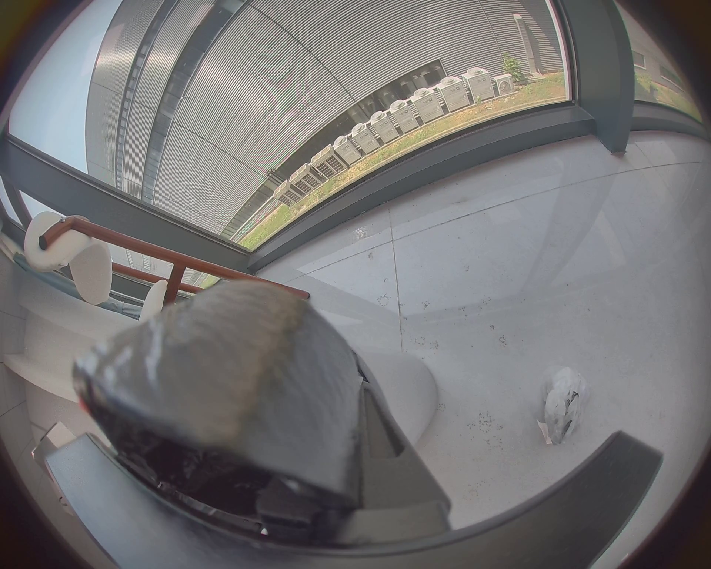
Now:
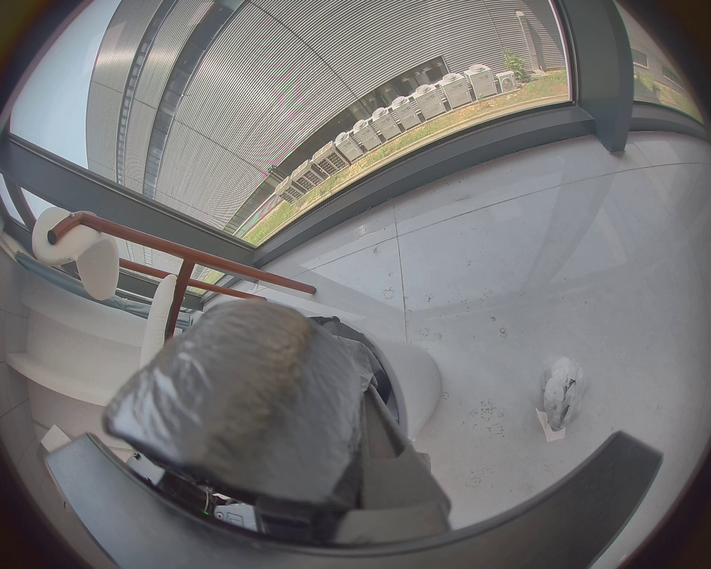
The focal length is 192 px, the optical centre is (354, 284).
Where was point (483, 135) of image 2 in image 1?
[481, 135]
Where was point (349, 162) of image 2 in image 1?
[347, 166]
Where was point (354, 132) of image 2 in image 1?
[353, 135]
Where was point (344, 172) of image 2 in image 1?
[343, 175]
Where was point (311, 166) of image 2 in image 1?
[310, 169]
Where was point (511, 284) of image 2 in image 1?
[511, 290]
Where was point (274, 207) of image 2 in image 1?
[273, 210]
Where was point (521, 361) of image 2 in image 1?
[521, 371]
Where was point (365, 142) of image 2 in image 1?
[363, 145]
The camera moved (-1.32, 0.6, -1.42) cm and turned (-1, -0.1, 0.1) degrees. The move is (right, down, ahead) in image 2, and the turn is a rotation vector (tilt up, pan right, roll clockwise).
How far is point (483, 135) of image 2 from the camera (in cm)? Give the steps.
Same point in image 1: (481, 135)
Lens distortion: too large to triangulate
Depth by eye ≈ 35.1 cm
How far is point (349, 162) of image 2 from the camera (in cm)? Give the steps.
Same point in image 1: (347, 166)
Lens distortion: too large to triangulate
Depth by eye ≈ 51.7 cm
